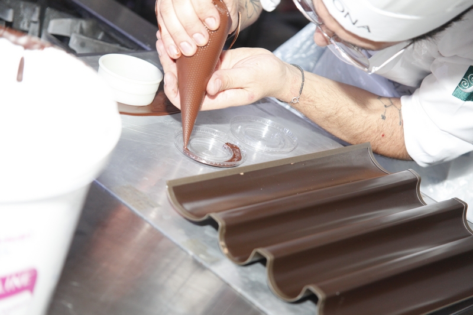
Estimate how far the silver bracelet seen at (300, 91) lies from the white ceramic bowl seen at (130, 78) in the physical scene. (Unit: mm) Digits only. 269
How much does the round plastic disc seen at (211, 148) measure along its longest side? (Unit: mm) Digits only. 93
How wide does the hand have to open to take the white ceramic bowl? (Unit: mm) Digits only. 85
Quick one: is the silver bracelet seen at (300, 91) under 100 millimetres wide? yes
